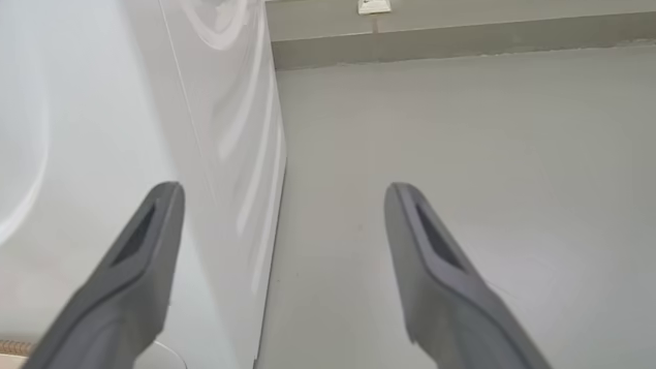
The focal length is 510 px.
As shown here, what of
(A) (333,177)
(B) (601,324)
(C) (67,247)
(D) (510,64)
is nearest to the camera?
(C) (67,247)

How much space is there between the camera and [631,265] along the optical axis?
27.09 inches

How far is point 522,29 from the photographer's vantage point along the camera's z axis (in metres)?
1.129

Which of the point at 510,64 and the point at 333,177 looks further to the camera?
the point at 510,64

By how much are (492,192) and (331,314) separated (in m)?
0.329

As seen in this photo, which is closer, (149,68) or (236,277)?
(149,68)

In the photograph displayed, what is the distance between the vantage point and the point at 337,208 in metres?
0.809

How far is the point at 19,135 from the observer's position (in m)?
0.352

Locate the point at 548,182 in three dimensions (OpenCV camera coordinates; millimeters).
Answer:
(334, -4, 821)

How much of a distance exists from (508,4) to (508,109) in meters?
0.354

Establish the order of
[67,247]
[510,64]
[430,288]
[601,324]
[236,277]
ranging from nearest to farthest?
[430,288] < [67,247] < [236,277] < [601,324] < [510,64]

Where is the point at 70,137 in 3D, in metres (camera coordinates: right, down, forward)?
(-0.179, -0.032, 0.332)

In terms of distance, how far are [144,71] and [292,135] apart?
673mm

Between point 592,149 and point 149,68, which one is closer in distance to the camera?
point 149,68

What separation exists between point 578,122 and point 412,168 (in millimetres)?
315

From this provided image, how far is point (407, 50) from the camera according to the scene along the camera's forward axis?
1.164 metres

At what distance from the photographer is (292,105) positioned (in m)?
1.066

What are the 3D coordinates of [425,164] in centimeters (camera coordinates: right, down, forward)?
(15.9, -3.4, 87.8)

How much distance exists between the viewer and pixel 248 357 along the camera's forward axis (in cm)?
54.9

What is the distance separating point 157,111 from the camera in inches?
12.68

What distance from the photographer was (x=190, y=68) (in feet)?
1.259

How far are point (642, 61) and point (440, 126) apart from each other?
0.465 meters

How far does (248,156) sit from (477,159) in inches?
17.62
